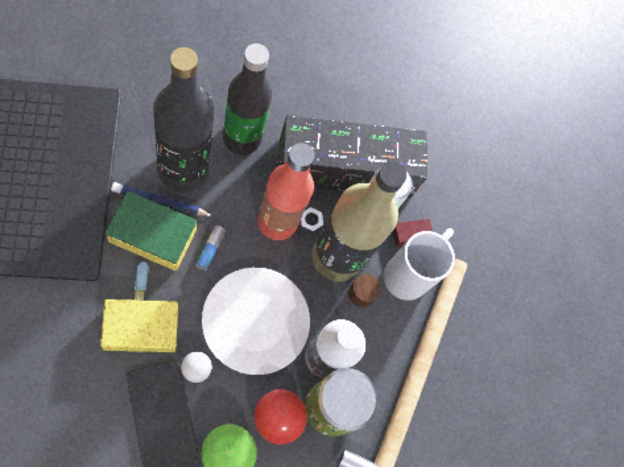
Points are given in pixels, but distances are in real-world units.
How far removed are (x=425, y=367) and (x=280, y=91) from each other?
0.474m

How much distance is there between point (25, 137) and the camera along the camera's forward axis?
102.9 centimetres

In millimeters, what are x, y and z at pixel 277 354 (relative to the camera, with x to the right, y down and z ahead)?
(-47, 164, 993)

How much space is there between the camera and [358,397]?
2.927 ft

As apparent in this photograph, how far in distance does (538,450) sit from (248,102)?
617 millimetres

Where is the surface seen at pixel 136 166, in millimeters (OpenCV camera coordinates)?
(-260, -98, 1057)

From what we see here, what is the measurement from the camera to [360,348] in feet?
2.964

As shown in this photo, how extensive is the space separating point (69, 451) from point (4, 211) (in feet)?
1.109

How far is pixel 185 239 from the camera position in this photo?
3.259 feet

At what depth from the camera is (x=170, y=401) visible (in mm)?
951

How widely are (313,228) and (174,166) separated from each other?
22.1cm

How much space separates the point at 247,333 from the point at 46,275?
0.936 ft

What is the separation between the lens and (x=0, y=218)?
98.5 cm

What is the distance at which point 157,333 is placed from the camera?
94.7cm

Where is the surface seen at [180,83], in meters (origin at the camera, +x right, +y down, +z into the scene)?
(-0.150, -0.170, 0.811)

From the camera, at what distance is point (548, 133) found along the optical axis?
3.920 feet

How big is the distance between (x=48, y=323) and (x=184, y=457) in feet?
0.833

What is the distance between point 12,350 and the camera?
0.944 m
